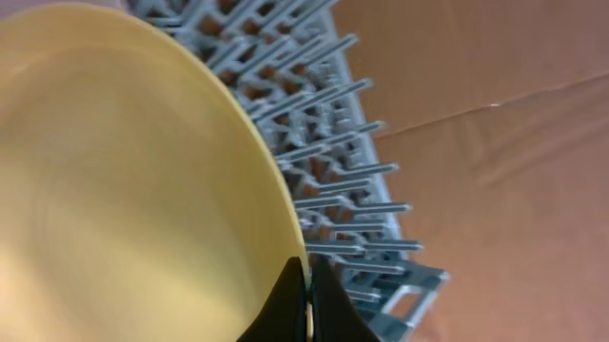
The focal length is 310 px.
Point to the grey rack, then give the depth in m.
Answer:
(352, 191), 0.434 m

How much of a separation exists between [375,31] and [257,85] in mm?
215

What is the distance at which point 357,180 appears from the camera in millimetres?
436

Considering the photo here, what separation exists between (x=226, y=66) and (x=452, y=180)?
34.7 cm

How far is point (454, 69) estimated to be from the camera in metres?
0.405

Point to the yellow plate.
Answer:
(125, 191)

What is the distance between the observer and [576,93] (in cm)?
34.1

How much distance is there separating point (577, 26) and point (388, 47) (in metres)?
0.207

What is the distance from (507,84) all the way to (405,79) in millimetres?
127

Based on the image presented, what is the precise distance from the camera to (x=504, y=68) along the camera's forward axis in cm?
37.2

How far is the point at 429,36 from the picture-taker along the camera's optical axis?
41.1 cm

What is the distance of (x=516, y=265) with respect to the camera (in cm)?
42.7

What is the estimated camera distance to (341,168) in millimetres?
421

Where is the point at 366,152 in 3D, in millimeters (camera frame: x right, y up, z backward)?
(96, 25, -455)

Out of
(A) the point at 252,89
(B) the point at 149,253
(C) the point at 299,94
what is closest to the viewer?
(B) the point at 149,253

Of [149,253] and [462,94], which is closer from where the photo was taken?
[149,253]

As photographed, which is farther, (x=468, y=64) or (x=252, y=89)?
(x=468, y=64)

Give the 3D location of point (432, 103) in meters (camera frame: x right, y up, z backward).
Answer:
(0.185, 0.094, -0.435)

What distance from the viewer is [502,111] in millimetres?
387
